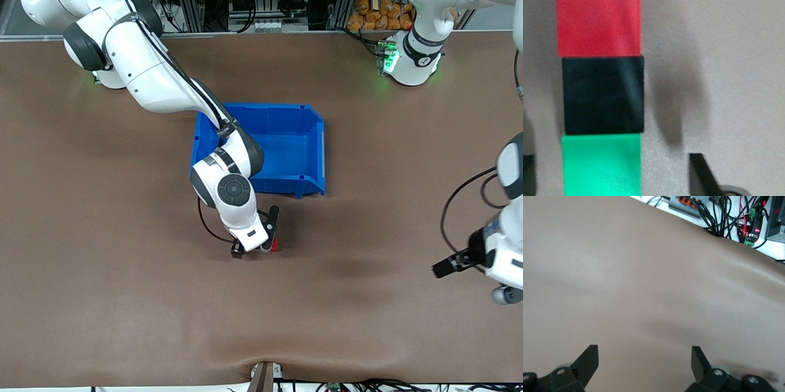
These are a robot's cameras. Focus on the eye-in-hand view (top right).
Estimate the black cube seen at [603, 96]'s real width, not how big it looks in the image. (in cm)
3.5 cm
